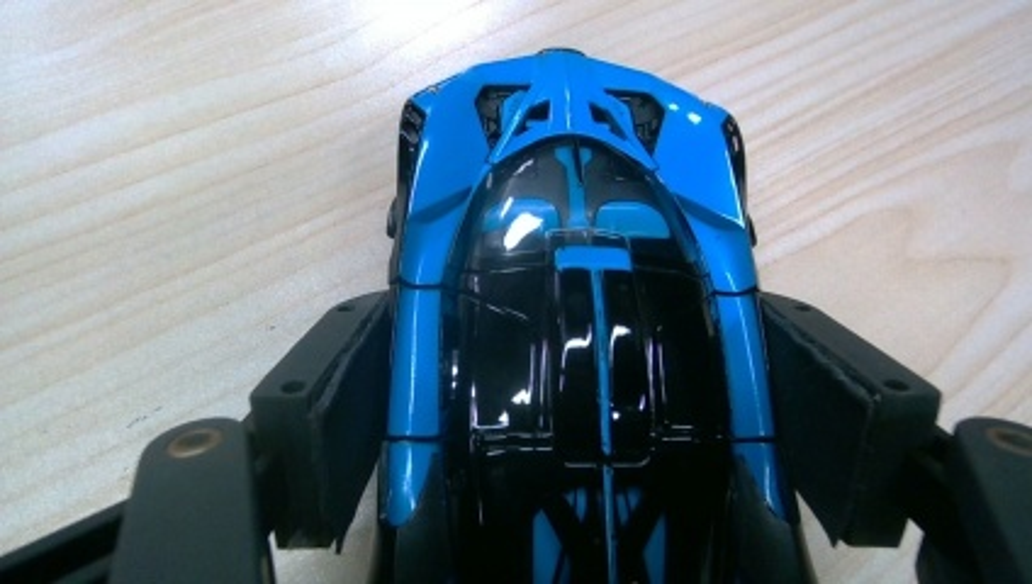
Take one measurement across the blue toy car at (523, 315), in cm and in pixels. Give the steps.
Actual size ≈ 5.7 cm
Edge pixels: (395, 315), (758, 315)
Size in pixels = 758 - 395 = 363 px
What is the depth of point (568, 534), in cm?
7.3
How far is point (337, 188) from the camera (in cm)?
12.3
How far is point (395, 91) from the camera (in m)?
0.134
